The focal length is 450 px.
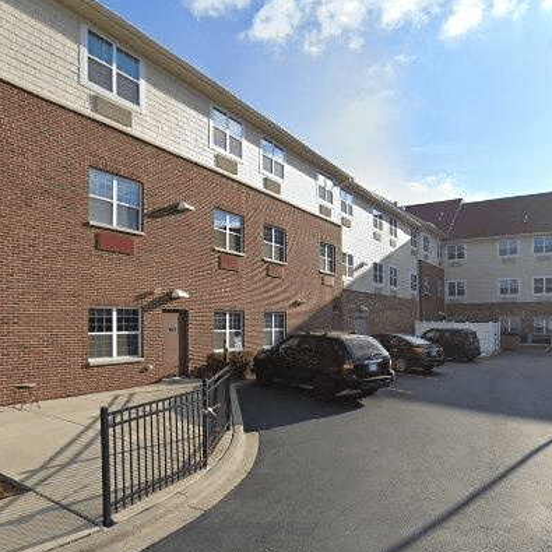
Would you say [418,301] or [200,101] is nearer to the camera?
[200,101]

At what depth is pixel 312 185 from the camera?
2229cm

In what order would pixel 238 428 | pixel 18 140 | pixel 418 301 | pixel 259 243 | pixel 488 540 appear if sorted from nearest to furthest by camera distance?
pixel 488 540 < pixel 238 428 < pixel 18 140 < pixel 259 243 < pixel 418 301

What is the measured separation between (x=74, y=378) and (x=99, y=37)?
8834 millimetres

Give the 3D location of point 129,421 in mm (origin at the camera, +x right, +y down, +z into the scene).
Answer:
(-1634, 1654, 5079)

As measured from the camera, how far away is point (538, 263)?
37.4 metres

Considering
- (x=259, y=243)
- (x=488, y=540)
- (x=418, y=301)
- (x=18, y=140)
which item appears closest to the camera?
(x=488, y=540)

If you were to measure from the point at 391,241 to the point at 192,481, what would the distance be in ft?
90.8

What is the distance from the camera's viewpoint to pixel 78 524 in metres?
4.38

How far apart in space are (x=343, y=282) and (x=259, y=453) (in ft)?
58.3

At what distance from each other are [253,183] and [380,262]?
45.6 feet

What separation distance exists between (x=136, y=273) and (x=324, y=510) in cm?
964

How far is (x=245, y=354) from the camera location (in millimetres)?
15532

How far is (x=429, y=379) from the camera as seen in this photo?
15535mm

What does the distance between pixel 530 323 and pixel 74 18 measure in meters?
37.4

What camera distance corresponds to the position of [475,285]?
39.7 meters

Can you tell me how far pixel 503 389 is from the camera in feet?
43.9

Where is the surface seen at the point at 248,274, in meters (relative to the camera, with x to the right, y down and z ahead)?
(-0.99, 0.02, 17.35)

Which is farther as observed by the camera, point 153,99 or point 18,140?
point 153,99

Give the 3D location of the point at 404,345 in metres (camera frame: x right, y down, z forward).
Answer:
(5.13, 2.80, 17.34)

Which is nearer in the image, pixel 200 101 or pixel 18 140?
pixel 18 140

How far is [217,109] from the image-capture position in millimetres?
16693

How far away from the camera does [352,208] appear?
2613 centimetres
